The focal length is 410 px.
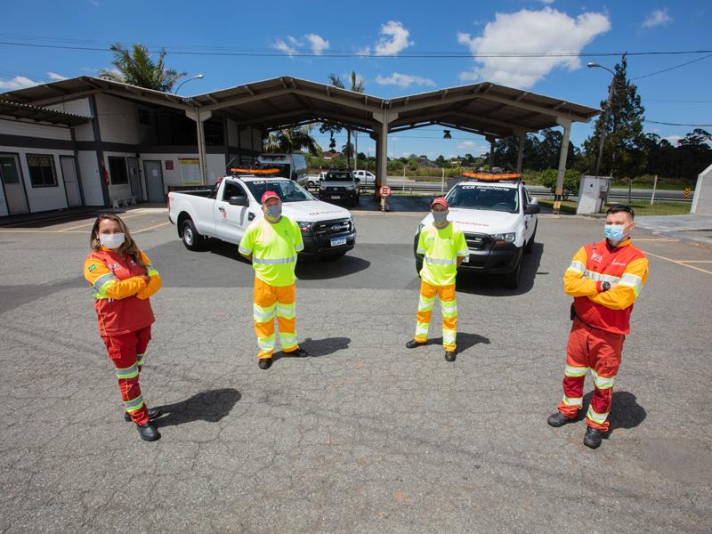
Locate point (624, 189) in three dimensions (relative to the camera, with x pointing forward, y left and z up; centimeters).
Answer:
(4869, -3216, 933)

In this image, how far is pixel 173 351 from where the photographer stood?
15.1ft

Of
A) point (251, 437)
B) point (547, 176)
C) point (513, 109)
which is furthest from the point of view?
point (547, 176)

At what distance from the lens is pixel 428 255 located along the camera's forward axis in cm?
455

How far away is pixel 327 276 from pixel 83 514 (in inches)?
224

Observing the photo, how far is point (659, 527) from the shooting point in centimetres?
240

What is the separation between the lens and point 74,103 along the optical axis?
18.9 metres

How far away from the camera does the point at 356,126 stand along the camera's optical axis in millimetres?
29031

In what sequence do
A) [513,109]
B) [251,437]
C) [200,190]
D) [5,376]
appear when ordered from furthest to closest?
[513,109]
[200,190]
[5,376]
[251,437]

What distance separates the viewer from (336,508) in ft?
8.27

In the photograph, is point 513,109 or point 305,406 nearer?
point 305,406

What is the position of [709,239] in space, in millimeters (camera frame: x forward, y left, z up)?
(12625, -10995, 844)

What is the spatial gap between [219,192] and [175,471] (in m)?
7.34

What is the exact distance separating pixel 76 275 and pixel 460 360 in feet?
24.2

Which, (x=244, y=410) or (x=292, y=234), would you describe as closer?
(x=244, y=410)

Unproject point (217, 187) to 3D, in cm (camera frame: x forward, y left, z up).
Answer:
(950, 324, 186)

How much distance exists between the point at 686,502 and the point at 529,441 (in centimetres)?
95

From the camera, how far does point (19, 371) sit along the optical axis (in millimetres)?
4145

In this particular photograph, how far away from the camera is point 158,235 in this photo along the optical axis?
1232 cm

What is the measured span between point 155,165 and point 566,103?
20935 millimetres

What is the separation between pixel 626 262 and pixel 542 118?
21.1 meters

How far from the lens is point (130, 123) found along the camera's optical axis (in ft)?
70.7

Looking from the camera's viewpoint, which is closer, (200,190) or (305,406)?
(305,406)
